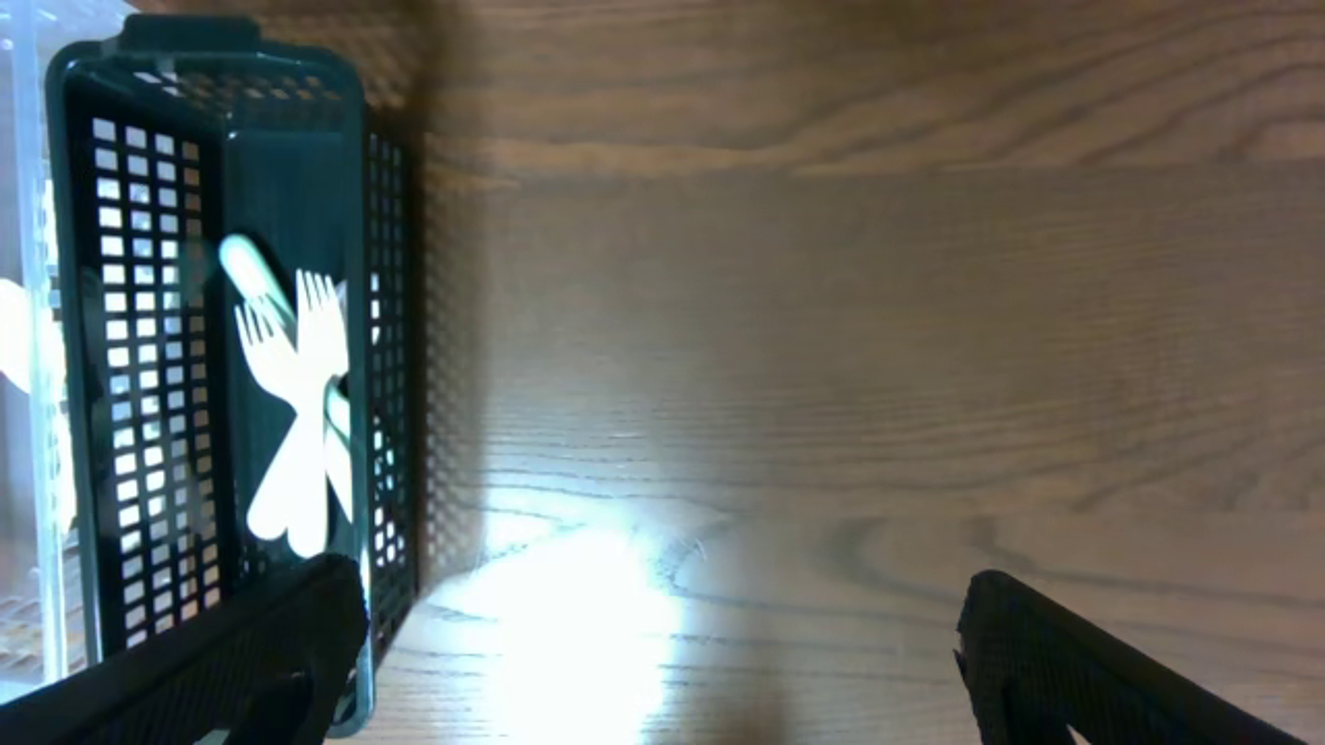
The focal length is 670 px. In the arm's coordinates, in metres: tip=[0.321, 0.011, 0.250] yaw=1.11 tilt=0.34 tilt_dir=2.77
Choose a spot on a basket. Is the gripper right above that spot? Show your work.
Basket: at (218, 133)
Where the gripper would land: (675, 392)
Gap right in the image ≈ -0.234 m
Gap up in the image ≈ 0.133 m
Image right, in the arm's axes = (cos(yaw), sin(yaw)) = (cos(1.11), sin(1.11)) = (0.445, 0.896)
Image up, in the arm's axes = (-sin(yaw), cos(yaw)) = (-0.896, 0.445)
Move = gap right * image right + gap up * image up = -0.234 * (0.445, 0.896) + 0.133 * (-0.896, 0.445) = (-0.223, -0.150) m
Goal = tip + move = (0.321, 0.011) + (-0.223, -0.150) = (0.098, -0.139) m
Length of the move = sqrt((-0.223)^2 + (-0.150)^2) = 0.269 m
Lined up (within 0.02 m)? 0.269 >= 0.02, so no
